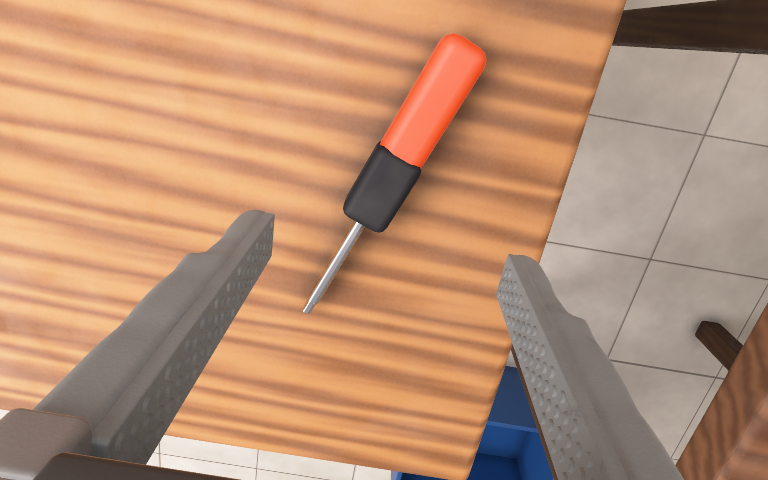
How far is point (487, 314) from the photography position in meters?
0.342

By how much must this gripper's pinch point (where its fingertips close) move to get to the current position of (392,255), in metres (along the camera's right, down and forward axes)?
(0.004, 0.005, 0.158)

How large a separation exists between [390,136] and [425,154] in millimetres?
22

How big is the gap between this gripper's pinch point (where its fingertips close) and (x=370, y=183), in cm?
11.6

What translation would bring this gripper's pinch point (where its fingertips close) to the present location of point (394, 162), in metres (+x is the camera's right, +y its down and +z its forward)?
(0.004, -0.049, 0.104)

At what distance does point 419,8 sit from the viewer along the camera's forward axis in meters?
0.266

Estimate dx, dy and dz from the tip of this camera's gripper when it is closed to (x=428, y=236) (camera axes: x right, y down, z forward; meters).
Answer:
(0.028, -0.008, 0.152)

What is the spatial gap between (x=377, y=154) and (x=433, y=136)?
0.033 metres

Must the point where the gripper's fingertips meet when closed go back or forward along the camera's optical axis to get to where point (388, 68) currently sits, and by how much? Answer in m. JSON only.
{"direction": "forward", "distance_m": 0.111}

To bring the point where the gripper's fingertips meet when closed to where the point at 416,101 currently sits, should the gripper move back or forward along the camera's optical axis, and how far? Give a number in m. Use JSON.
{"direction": "forward", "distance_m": 0.093}

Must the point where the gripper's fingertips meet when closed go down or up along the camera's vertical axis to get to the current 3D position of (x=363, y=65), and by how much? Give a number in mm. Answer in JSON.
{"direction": "up", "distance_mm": 107}

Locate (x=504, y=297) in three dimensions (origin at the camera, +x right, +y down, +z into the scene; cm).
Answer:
(4.0, 1.9, 15.8)

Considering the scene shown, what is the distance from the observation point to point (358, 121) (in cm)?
29.2

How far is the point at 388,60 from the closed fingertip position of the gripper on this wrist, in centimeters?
15.4

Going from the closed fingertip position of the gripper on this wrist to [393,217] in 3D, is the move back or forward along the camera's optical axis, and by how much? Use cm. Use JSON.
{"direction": "forward", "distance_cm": 12.2}

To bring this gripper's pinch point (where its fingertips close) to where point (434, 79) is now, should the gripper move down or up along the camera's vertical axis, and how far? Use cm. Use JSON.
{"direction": "up", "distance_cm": 9.1}

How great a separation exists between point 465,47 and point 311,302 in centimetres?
18.4

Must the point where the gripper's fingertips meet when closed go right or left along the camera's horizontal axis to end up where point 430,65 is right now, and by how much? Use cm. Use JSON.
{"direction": "right", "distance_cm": 2.3}

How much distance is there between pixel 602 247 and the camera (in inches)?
44.87

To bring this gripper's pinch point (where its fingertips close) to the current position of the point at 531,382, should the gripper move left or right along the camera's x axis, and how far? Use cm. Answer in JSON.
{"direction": "right", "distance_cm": 3.7}
